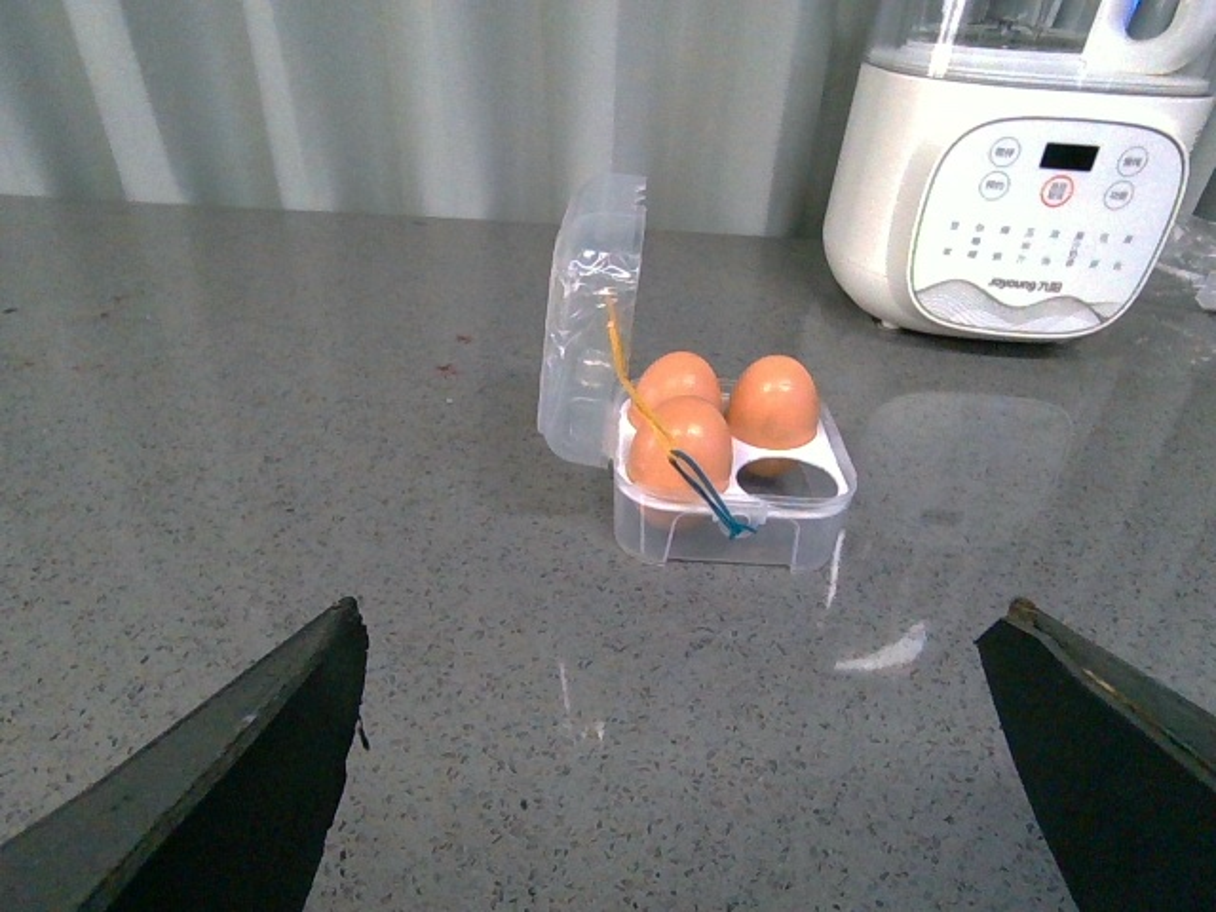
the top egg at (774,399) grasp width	37 millimeters
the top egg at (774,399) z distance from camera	322 millimeters
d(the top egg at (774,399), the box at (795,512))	54 millimeters
